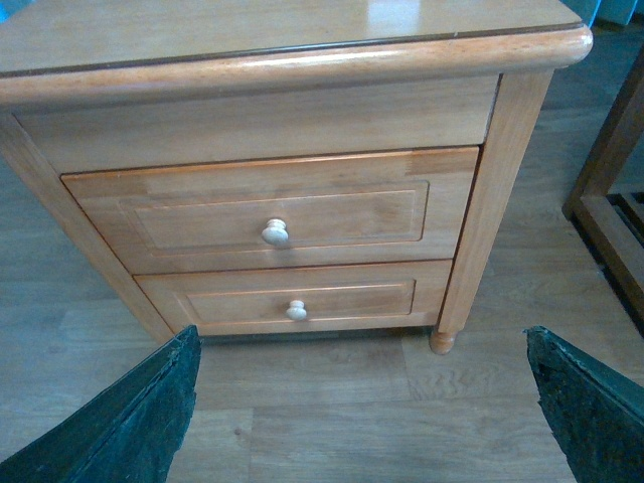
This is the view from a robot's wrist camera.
wondering how long the drawer at column 380, row 206 is
I need it in centimeters. Leave out the unit.

37.2

The round knob at column 276, row 235 is how far from the camera? I need it in centimeters. Leave out the unit.

39.3

Measure the round knob at column 276, row 235 to the drawer at column 380, row 206, straight line. I need it in centimeters. Leave out the unit.

10.5

